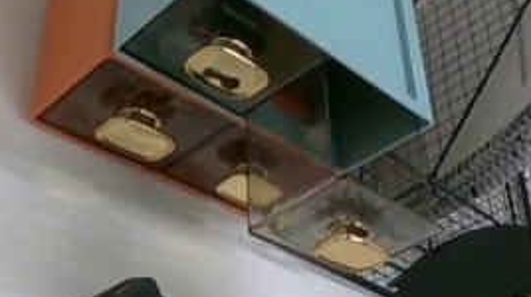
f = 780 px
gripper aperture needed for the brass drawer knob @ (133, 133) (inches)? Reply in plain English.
To grasp the brass drawer knob @ (133, 133), the gripper must open about 1.4 inches.
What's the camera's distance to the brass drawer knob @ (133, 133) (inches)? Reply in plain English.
The brass drawer knob @ (133, 133) appears at a camera distance of 15.7 inches.
